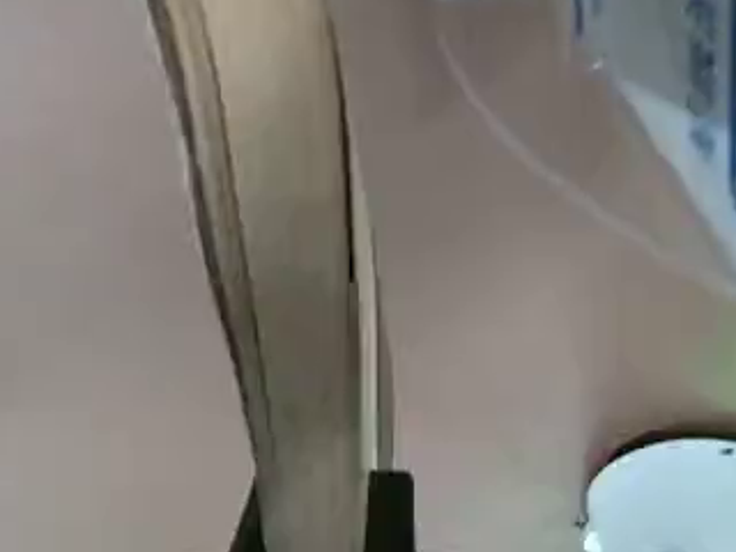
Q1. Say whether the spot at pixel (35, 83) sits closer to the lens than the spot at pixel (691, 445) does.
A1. Yes.

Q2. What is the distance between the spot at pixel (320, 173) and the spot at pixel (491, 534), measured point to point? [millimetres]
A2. 686

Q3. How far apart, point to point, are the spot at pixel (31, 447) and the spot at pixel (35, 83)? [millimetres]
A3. 347

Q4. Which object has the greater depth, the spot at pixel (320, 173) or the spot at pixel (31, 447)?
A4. spot at pixel (31, 447)

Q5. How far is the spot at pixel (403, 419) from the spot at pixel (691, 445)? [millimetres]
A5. 206

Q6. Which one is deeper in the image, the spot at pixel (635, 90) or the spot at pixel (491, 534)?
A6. spot at pixel (491, 534)

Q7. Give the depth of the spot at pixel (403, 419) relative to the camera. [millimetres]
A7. 663

